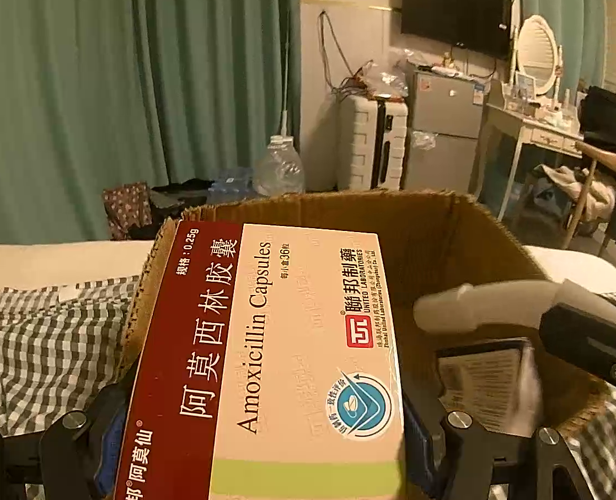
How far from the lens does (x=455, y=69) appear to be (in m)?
1.611

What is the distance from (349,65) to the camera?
1694mm

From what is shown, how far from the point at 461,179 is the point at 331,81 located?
0.888m

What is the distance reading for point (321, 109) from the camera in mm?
1839

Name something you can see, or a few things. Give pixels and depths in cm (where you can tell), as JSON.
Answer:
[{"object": "open cardboard carton", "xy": [472, 240], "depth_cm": 28.7}, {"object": "tube", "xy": [483, 306]}, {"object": "flat Amoxicillin box", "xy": [274, 372], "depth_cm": 8.7}]

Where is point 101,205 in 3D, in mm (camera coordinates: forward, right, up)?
(1286, -898, 206)

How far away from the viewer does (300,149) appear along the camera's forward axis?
1.976 m

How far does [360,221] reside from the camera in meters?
0.296

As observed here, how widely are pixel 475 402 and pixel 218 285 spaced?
7.97 inches

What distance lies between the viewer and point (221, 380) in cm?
8.4

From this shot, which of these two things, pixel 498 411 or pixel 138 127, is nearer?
pixel 498 411

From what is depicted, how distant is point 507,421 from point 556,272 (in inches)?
15.97

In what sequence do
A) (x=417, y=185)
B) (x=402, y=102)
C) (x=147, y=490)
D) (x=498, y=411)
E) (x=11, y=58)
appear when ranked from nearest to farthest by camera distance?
1. (x=147, y=490)
2. (x=498, y=411)
3. (x=11, y=58)
4. (x=402, y=102)
5. (x=417, y=185)

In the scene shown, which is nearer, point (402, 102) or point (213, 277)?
point (213, 277)

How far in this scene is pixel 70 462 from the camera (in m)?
0.048

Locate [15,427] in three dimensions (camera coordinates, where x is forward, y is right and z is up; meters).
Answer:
(0.191, -0.262, -0.163)

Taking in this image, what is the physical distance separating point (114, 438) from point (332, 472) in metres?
0.055

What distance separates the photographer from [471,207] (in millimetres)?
282
